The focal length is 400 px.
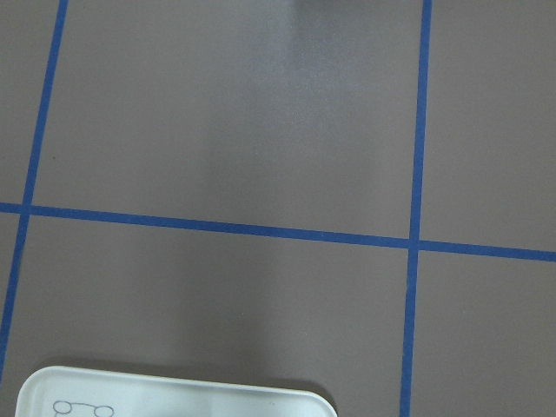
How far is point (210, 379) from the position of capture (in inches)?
15.68

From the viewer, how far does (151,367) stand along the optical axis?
0.400 m

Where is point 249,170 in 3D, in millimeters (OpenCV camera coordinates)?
(-30, -38, 421)

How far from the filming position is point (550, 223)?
41.2 cm

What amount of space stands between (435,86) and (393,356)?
0.285 meters

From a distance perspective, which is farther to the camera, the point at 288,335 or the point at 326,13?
the point at 326,13

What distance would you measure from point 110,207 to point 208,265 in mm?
120

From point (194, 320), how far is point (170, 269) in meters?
0.056

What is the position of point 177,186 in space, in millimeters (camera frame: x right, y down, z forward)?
(-105, -22, 420)

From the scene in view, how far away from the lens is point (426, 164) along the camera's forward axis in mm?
420

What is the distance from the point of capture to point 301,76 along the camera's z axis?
0.432 meters

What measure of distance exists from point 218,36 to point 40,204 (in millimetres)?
260

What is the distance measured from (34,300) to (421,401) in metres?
0.403

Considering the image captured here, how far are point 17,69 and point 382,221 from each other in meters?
0.426

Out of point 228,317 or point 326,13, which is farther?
point 326,13

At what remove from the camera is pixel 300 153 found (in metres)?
0.423

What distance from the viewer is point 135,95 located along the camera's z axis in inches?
16.96

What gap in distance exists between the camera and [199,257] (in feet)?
1.351

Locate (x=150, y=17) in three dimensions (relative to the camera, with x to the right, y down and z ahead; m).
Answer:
(-0.140, -0.209, 0.441)

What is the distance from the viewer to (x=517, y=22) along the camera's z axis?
436mm
